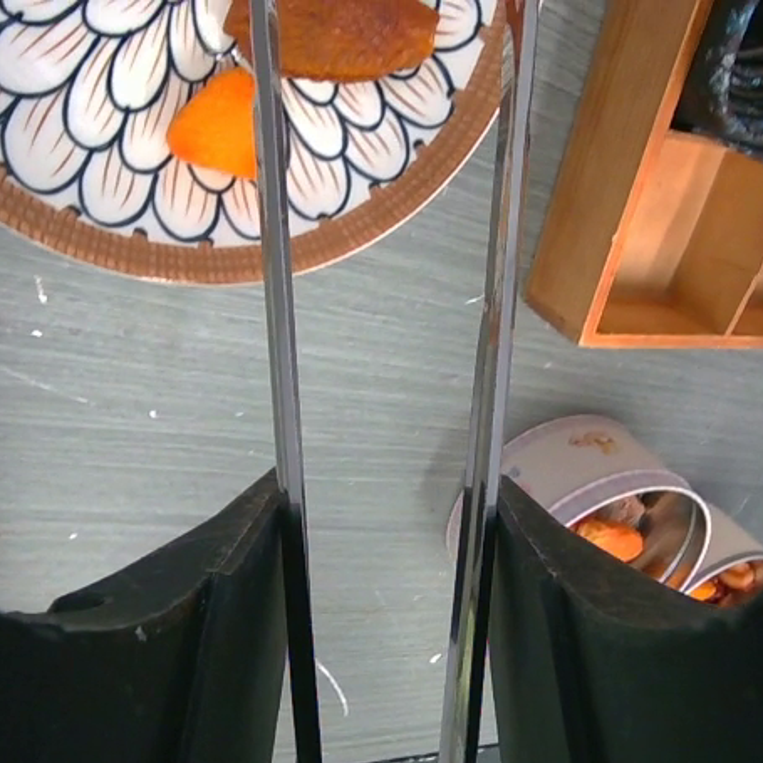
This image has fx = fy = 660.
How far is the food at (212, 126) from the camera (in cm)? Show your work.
True size ~ 2.7 cm
Opposite edges: (212, 79), (212, 168)
Size in pixels = 168 - 79 = 89 px
Distance = focal length * true size / size in pixels = 660 * 2.7 / 89 = 20.0 cm
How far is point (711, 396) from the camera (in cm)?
41.1
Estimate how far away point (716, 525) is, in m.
0.423
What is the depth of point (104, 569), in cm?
31.4
